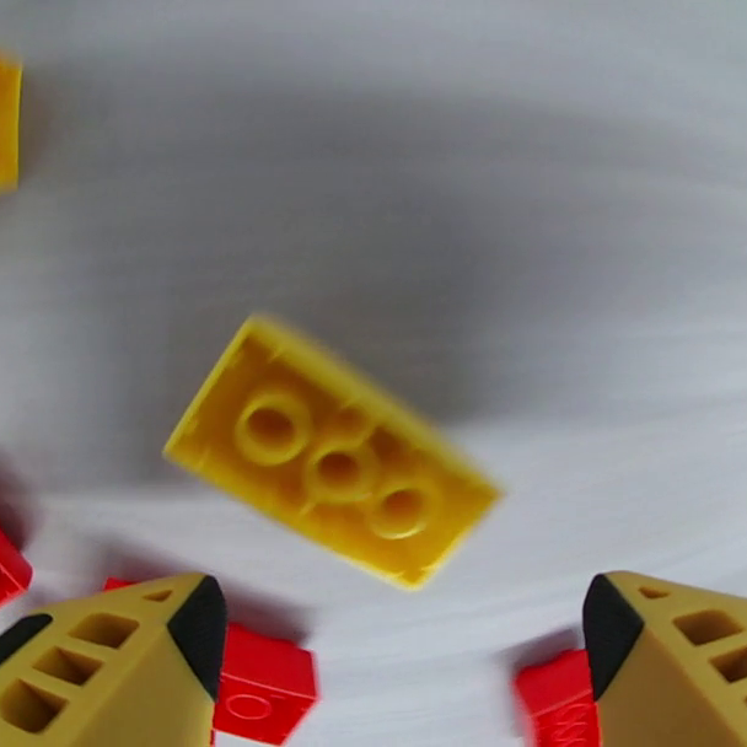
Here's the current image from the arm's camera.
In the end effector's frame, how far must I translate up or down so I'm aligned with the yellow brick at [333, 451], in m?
0.027 m up

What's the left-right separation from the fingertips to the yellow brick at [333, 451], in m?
0.012 m left

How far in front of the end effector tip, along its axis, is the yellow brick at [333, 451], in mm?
19 mm

